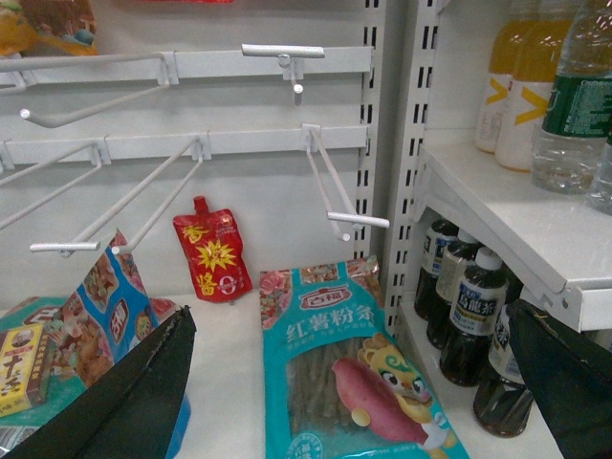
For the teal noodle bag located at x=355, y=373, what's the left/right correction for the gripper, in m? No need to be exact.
Best guess: 0.04 meters right.
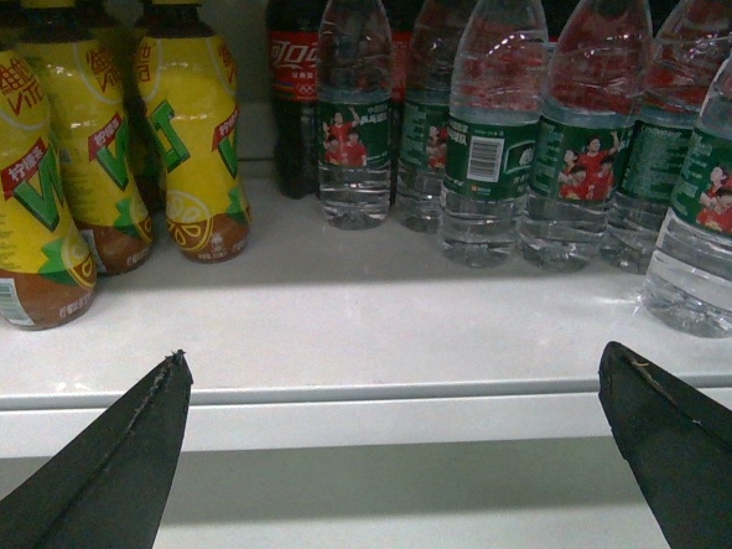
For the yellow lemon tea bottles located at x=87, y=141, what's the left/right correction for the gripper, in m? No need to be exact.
Best guess: 0.18 meters left.
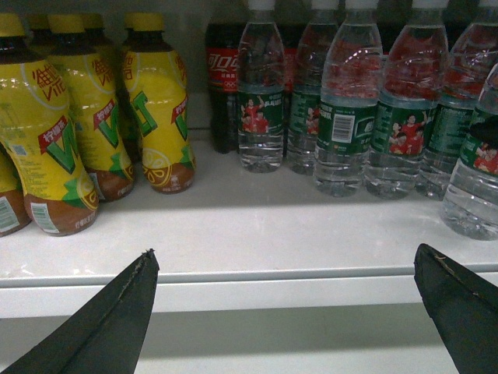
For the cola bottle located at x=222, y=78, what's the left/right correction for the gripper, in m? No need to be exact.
Best guess: 0.05 meters left.
